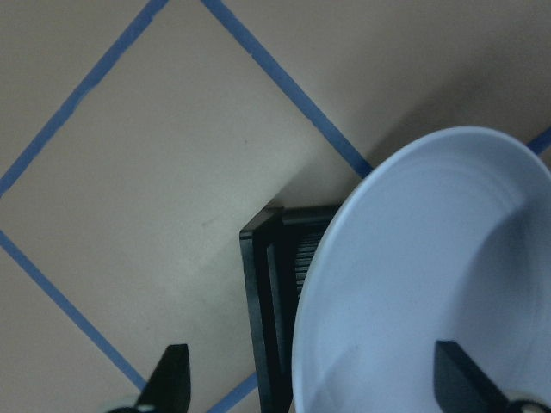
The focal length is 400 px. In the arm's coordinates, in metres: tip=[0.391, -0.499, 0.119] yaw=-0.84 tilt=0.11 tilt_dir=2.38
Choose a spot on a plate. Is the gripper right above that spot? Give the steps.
Plate: at (435, 251)
Going straight down, the gripper lands at: (308, 349)
Gap right in the picture ≈ 0.066 m
Gap up in the picture ≈ 0.026 m
Picture right, in the arm's axes = (cos(yaw), sin(yaw)) = (cos(-0.84), sin(-0.84)) = (0.667, -0.745)
Picture up, in the arm's axes = (-sin(yaw), cos(yaw)) = (0.745, 0.667)
Move = gap right × picture right + gap up × picture up = 0.066 × (0.667, -0.745) + 0.026 × (0.745, 0.667) = (0.063, -0.032) m
Target = tip + move = (0.391, -0.499) + (0.063, -0.032) = (0.454, -0.531) m
Length of the move = √(0.063² + (-0.032)²) = 0.071 m
Lined up (within 0.02 m)? 0.071 ≥ 0.02, so no
